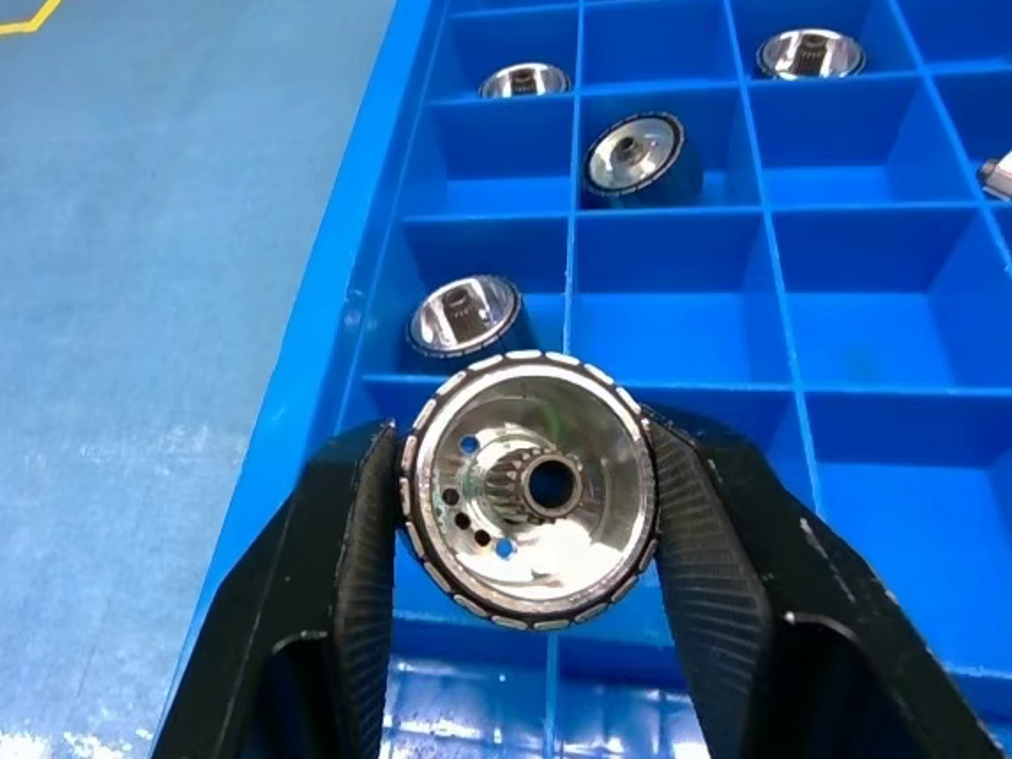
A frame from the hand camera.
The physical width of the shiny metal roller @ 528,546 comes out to 0.034 meters.
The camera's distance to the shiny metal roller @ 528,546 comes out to 0.096 meters.
